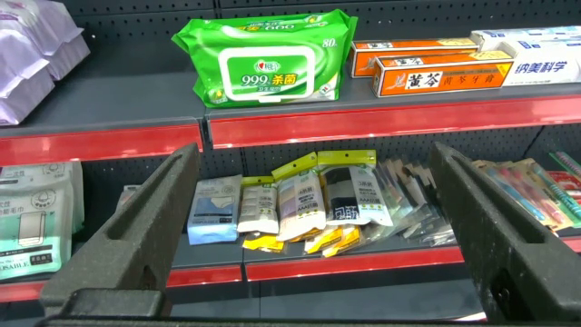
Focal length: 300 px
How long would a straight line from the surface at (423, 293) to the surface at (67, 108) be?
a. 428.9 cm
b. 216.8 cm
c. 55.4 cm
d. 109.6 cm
d. 109.6 cm

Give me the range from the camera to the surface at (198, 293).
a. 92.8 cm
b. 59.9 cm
a. 92.8 cm

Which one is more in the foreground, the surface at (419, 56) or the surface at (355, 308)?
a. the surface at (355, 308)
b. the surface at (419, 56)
b. the surface at (419, 56)

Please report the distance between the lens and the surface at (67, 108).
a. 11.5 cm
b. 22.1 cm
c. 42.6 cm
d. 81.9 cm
c. 42.6 cm

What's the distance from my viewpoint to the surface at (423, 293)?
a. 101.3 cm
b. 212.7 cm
a. 101.3 cm

